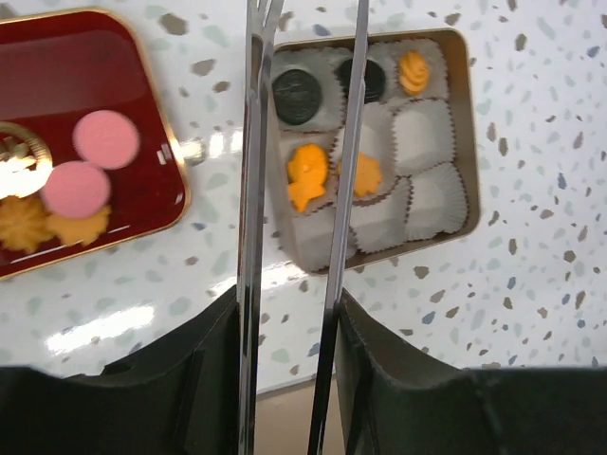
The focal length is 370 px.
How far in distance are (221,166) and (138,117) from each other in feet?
0.247

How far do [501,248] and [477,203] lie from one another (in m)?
0.120

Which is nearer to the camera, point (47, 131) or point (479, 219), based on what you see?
point (47, 131)

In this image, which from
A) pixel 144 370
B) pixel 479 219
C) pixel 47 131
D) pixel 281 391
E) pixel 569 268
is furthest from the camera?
pixel 569 268

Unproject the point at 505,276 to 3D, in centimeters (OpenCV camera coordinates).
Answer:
(23.6, 5.5, 44.4)

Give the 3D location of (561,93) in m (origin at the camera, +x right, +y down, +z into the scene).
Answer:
(0.294, -0.161, 0.428)

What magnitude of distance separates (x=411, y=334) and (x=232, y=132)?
28.6 centimetres

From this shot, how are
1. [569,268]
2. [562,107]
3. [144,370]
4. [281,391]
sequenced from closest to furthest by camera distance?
1. [144,370]
2. [281,391]
3. [562,107]
4. [569,268]

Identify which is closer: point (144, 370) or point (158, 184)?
point (144, 370)

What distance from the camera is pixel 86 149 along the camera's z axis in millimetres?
279

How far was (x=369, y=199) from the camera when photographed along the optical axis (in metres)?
0.348

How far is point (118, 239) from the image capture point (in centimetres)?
29.0

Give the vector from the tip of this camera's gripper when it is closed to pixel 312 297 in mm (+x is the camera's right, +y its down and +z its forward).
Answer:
(11, 42, 221)

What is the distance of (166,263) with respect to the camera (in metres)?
0.322

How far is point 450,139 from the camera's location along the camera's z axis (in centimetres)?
36.0

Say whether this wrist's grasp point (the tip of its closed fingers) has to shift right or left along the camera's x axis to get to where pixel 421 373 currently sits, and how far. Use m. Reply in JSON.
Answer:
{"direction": "right", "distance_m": 0.028}

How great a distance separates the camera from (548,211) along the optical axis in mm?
450

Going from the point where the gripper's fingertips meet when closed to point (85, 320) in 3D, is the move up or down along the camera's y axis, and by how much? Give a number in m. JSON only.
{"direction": "down", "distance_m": 0.052}

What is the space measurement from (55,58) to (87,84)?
2.7cm

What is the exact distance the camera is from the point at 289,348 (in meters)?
0.370

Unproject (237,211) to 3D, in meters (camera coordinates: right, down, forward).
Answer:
(-0.065, -0.017, 0.334)

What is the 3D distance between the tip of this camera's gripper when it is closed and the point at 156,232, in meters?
0.189

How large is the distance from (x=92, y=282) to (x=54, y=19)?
19.8 cm

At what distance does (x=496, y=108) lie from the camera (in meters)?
0.403

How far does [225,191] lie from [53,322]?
0.177 meters

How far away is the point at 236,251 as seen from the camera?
0.340m

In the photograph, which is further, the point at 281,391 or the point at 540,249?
the point at 540,249
